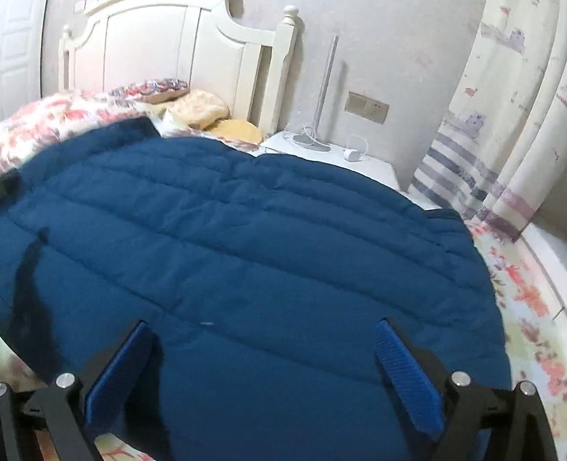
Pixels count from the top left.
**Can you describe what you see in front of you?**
A large dark-blue quilted item is spread over a bed with floral bedding, with a white headboard behind it and a patterned curtain to the right.

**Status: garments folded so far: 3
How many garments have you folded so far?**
I have folded 3 garments so far.

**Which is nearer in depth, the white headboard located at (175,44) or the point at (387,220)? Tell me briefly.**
The point at (387,220) is closest.

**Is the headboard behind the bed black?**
No, it's white.

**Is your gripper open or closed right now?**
It's open.

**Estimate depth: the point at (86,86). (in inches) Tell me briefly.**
That's 48.1 in.

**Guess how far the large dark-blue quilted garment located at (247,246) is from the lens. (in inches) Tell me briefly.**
Roughly 6.2 in from the viewpoint.

